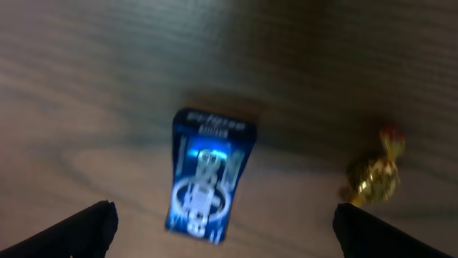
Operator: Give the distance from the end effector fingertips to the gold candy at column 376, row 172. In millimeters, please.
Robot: 77mm.
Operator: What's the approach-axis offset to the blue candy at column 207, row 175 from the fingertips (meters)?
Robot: Approximately 0.017m.
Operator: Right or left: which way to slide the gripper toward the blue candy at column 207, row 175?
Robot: Looks like left.
